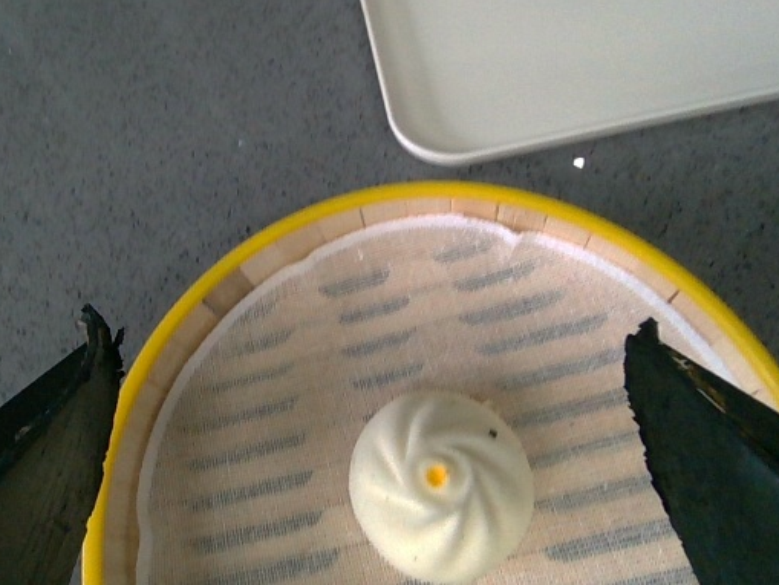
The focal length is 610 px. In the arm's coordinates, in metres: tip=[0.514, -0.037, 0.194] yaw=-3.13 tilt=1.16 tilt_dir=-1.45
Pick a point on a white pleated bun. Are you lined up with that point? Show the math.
White pleated bun: at (443, 484)
Spot straight below the gripper: (411, 491)
Error right in the image ≈ 0.010 m
Error up in the image ≈ 0.002 m
Image right, in the arm's axes = (cos(yaw), sin(yaw)) = (cos(-3.13), sin(-3.13)) = (-1.000, -0.012)
Image up, in the arm's axes = (-sin(yaw), cos(yaw)) = (0.012, -1.000)
Move = error right · image right + error up · image up = 0.010 · (-1.000, -0.012) + 0.002 · (0.012, -1.000) = (-0.010, -0.002) m
Goal = tip + move = (0.514, -0.037) + (-0.010, -0.002) = (0.504, -0.039) m
Length of the move = √((-0.010)² + (-0.002)²) = 0.010 m
Lined up (within 0.02 m)? 0.010 < 0.02, so yes
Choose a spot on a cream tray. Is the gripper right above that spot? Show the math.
Cream tray: at (586, 5)
Spot straight below the gripper: (411, 491)
Error right in the image ≈ 0.118 m
Error up in the image ≈ 0.260 m
Image right, in the arm's axes = (cos(yaw), sin(yaw)) = (cos(-3.13), sin(-3.13)) = (-1.000, -0.012)
Image up, in the arm's axes = (-sin(yaw), cos(yaw)) = (0.012, -1.000)
Move = error right · image right + error up · image up = 0.118 · (-1.000, -0.012) + 0.260 · (0.012, -1.000) = (-0.115, -0.261) m
Goal = tip + move = (0.514, -0.037) + (-0.115, -0.261) = (0.399, -0.298) m
Length of the move = √((-0.115)² + (-0.261)²) = 0.285 m
Lined up (within 0.02 m)? 0.285 ≥ 0.02, so no
